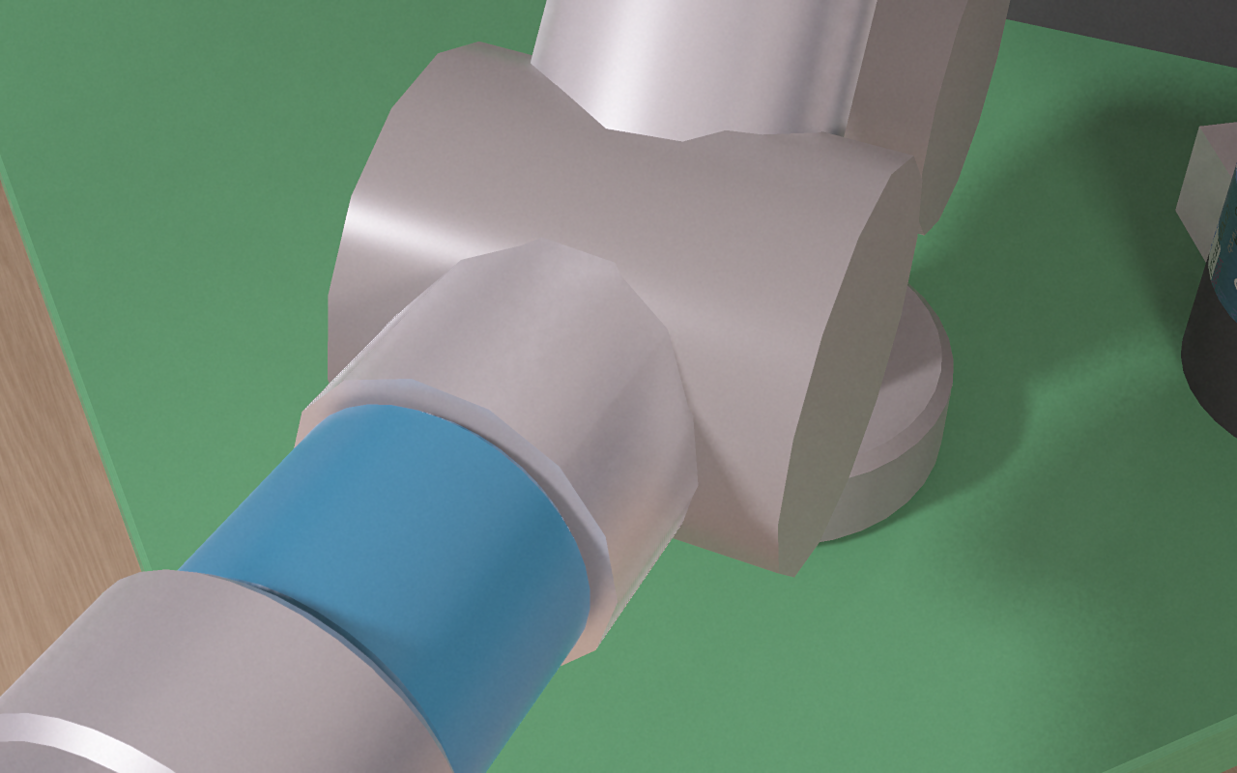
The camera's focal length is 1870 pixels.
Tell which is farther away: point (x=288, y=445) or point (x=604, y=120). Point (x=288, y=445).
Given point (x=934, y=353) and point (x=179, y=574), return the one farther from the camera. Point (x=934, y=353).
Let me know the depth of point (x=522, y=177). 32.9 cm.
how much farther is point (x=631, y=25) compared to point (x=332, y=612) 7.4 cm.
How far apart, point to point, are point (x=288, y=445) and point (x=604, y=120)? 27.9 cm.
